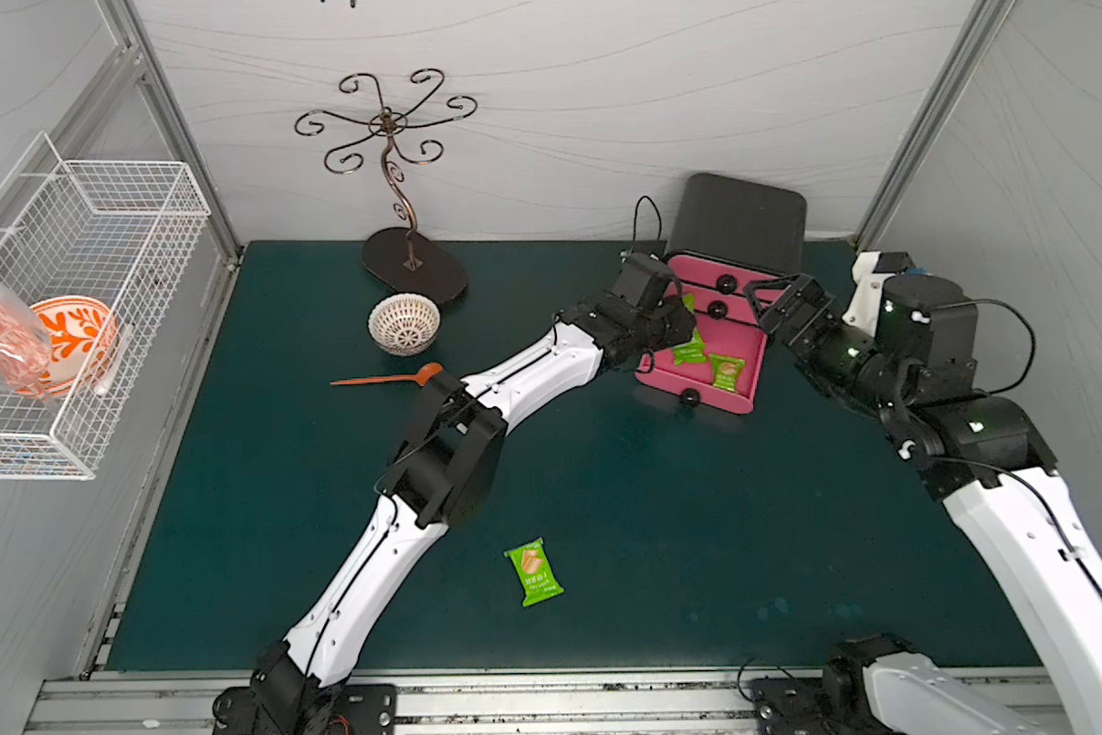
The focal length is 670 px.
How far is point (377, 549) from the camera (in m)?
0.65
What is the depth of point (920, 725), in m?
0.58
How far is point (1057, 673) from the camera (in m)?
0.43
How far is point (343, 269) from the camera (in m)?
1.20
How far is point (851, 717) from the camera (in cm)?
69.0
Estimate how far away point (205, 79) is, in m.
1.01
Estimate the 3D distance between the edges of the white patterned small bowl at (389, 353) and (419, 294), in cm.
10.8
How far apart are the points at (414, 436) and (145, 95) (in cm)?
72.4
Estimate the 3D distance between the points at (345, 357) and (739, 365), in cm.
63.1
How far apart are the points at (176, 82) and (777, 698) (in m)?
1.16
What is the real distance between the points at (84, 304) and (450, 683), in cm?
58.3
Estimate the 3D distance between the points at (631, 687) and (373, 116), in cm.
81.8
